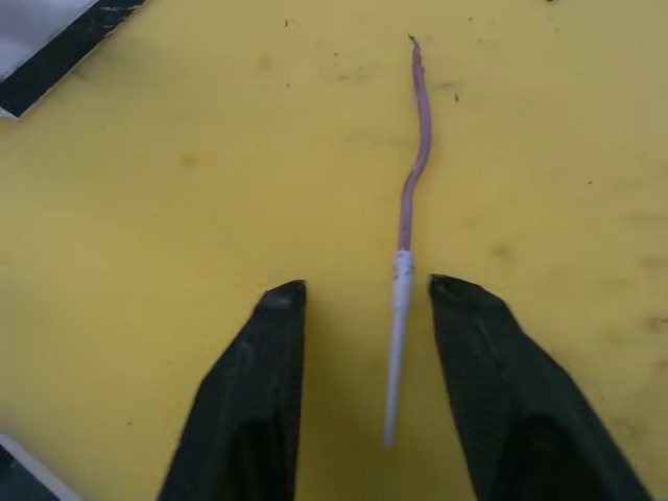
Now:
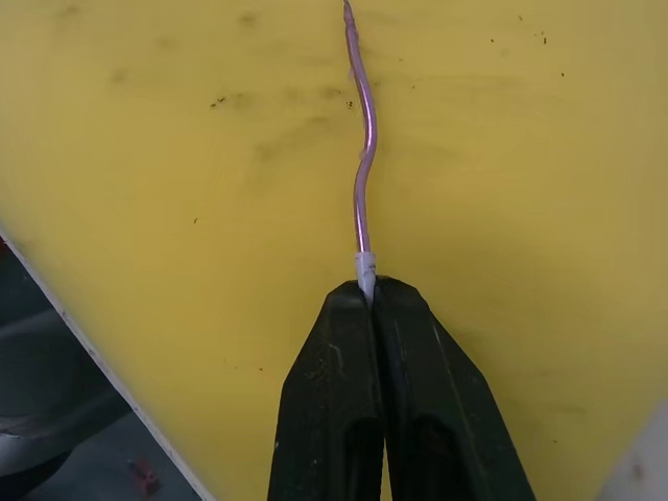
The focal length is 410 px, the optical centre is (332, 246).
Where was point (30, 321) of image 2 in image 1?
out of view
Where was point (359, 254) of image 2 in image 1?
moved
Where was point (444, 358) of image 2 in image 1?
on the gripper
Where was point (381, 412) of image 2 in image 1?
on the gripper
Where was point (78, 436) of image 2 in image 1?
out of view
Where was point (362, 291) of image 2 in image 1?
on the gripper
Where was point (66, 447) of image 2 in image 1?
out of view
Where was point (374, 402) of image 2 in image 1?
on the gripper
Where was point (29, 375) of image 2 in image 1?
out of view
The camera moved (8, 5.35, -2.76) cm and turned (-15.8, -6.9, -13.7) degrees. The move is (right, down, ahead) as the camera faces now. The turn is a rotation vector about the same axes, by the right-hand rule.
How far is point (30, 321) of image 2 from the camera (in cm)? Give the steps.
In image 1: out of view, so can't triangulate
Depth ≈ 25.0 cm
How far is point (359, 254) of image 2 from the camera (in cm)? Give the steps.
In image 1: it moved, so can't triangulate
Depth ≈ 9.9 cm
